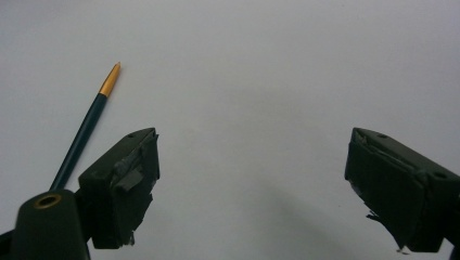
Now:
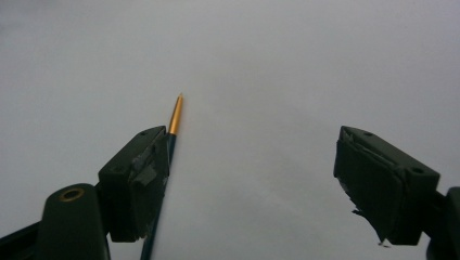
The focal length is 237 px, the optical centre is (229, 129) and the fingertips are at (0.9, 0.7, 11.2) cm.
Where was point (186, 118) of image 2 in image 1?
[120, 83]
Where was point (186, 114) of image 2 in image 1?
[121, 79]
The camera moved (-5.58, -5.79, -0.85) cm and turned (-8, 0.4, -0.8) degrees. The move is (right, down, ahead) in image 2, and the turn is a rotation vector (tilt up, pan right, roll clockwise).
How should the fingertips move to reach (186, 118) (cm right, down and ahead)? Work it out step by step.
Same point in image 1: (120, 83)
Lens distortion: small
With the camera's turn undone = (120, 83) rotated by (8, -0.4, 0.8) degrees = (115, 46)
Shift in y = 46 - 118 = -72 px
Pixels from centre = 46 - 129 = -83 px
Depth = (focal length * move down - pixels from centre * move ahead) / shift = (237 * (-5.79) - (-83) * (-0.85)) / (-72) = (-1372.23 - 70.55) / (-72) = -1442.78 / (-72) = 20.0 cm
Right of the camera = (x - centre x) * depth / focal length = (186 - 229) * 20.0 / 237 = -3.6 cm
Down from the camera = (y - centre y) * depth / focal length = (118 - 129) * 20.0 / 237 = -0.9 cm
Offset = (right, down, depth) - fingertips = (-3.6, -0.9, 20.0) - (0.9, 0.7, 11.2) = (-4.5, -1.6, 8.8) cm
Between the fingers? no
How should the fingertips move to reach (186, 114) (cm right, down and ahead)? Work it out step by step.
Same point in image 1: (121, 79)
Lens distortion: small
With the camera's turn undone = (121, 79) rotated by (8, -0.4, 0.8) degrees = (115, 41)
Shift in y = 41 - 114 = -73 px
Pixels from centre = 41 - 129 = -88 px
Depth = (focal length * move down - pixels from centre * move ahead) / shift = (237 * (-5.79) - (-88) * (-0.85)) / (-73) = (-1372.23 - 74.8) / (-73) = -1447.03 / (-73) = 19.8 cm
Right of the camera = (x - centre x) * depth / focal length = (186 - 229) * 19.8 / 237 = -3.6 cm
Down from the camera = (y - centre y) * depth / focal length = (114 - 129) * 19.8 / 237 = -1.3 cm
Offset = (right, down, depth) - fingertips = (-3.6, -1.3, 19.8) - (0.9, 0.7, 11.2) = (-4.5, -2.0, 8.6) cm
Between the fingers? no
